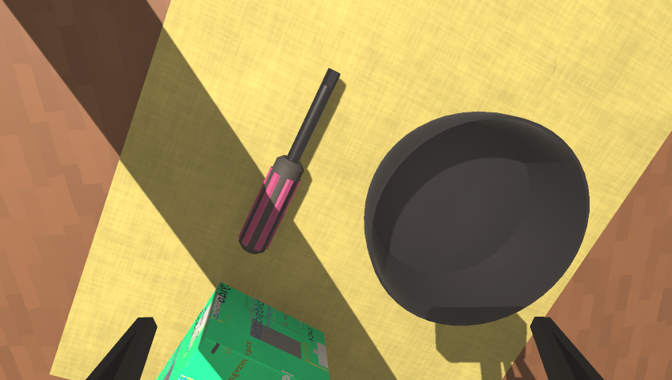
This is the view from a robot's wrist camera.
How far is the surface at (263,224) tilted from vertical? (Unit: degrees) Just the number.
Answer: 82
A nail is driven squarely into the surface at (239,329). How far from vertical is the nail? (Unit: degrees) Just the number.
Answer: 90
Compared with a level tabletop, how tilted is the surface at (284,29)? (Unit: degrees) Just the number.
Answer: 0
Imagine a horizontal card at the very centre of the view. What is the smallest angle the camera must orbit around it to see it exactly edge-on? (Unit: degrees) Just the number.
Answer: 70
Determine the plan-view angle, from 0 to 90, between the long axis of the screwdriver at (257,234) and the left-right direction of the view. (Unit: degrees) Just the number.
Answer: 64
